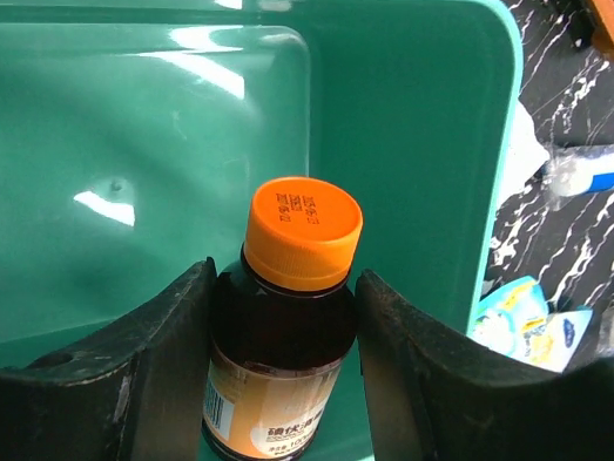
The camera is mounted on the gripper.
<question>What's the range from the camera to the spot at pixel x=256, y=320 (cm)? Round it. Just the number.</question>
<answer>12</answer>
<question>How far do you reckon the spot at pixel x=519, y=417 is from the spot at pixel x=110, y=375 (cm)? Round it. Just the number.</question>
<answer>5</answer>
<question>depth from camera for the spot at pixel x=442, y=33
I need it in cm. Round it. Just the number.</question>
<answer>14</answer>
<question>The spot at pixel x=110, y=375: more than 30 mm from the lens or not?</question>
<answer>Yes.</answer>
